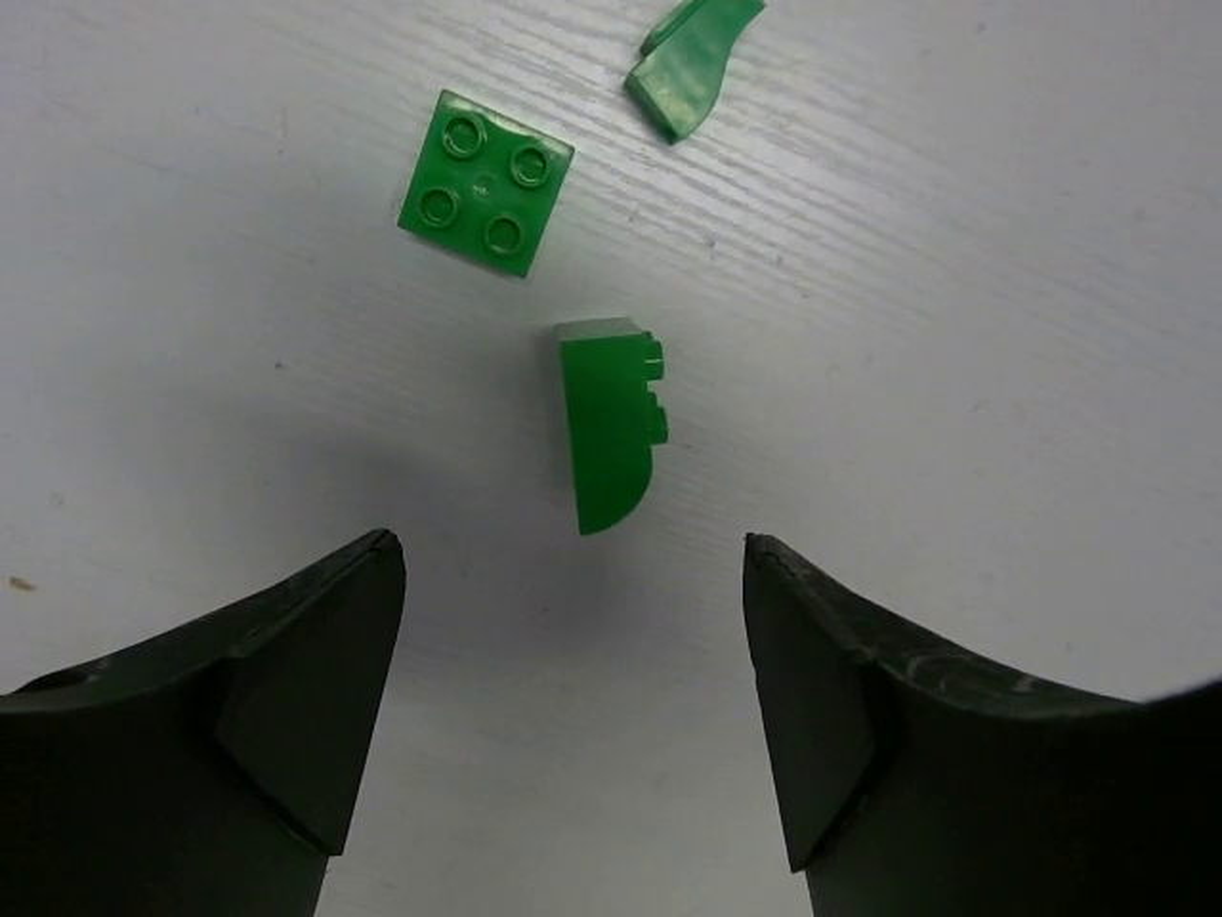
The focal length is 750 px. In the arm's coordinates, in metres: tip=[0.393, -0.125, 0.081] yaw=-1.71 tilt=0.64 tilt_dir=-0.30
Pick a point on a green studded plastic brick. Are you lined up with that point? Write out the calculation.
Green studded plastic brick: at (489, 172)
Going straight down, the gripper lands at: (553, 467)
Error right in the picture ~ -0.015 m
Error up in the picture ~ 0.075 m
Picture right, in the arm's axes = (cos(yaw), sin(yaw)) = (cos(-1.71), sin(-1.71)) = (-0.139, -0.990)
Picture up, in the arm's axes = (-sin(yaw), cos(yaw)) = (0.990, -0.139)
Move = error right * picture right + error up * picture up = -0.015 * (-0.139, -0.990) + 0.075 * (0.990, -0.139) = (0.076, 0.004) m
New position = tip + move = (0.393, -0.125) + (0.076, 0.004) = (0.469, -0.121) m
Length of the move = sqrt(0.076**2 + 0.004**2) = 0.076 m
Lined up (within 0.02 m)? 0.076 >= 0.02, so no
